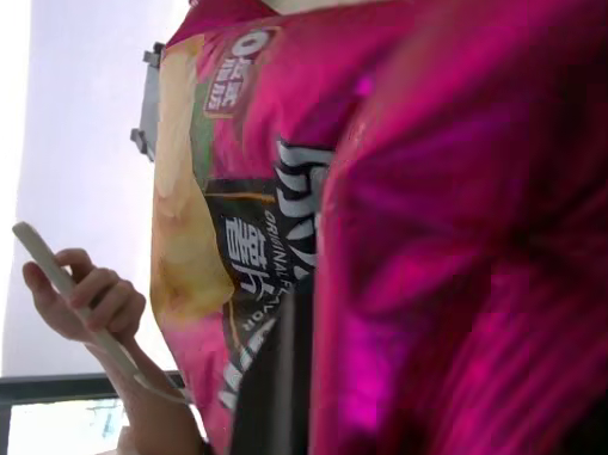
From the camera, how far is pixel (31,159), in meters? 0.842 meters
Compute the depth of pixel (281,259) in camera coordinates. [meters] 0.103 meters
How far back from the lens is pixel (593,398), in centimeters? 6.2 centimeters
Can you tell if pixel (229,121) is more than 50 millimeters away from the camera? yep
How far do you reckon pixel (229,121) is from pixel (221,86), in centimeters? 1.1 centimeters
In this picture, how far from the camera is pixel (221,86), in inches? 4.2 inches
